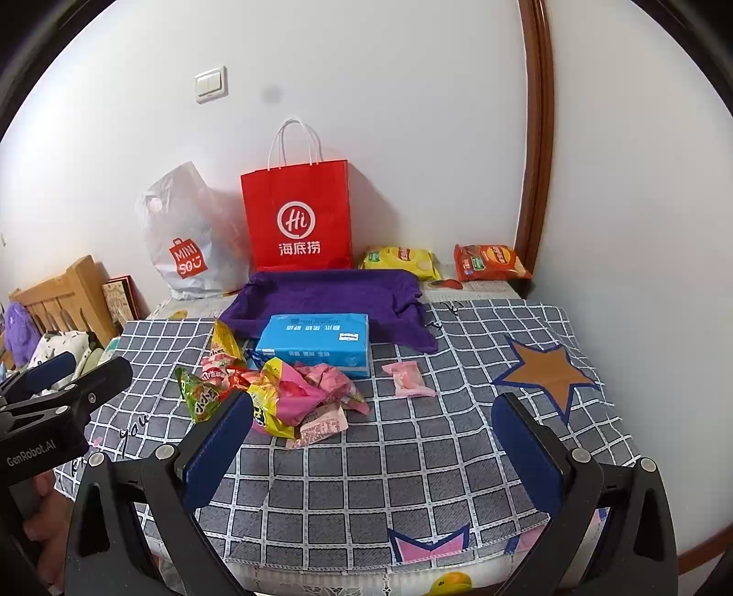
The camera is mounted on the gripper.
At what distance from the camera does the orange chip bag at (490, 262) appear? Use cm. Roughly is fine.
Looking through the camera, the orange chip bag at (490, 262) is about 65 centimeters away.
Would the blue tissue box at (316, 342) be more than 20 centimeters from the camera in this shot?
yep
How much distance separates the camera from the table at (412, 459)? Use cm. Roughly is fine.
The camera's distance to the table at (412, 459) comes out to 28 centimeters.
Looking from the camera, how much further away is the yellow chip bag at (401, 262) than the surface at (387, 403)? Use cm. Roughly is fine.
Behind the surface at (387, 403), at a greater camera distance, sits the yellow chip bag at (401, 262), by 29 centimeters.
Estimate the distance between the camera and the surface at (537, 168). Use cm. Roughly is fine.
The surface at (537, 168) appears at a camera distance of 56 centimeters.
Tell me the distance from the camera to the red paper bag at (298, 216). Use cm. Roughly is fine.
The red paper bag at (298, 216) is at a depth of 57 centimeters.
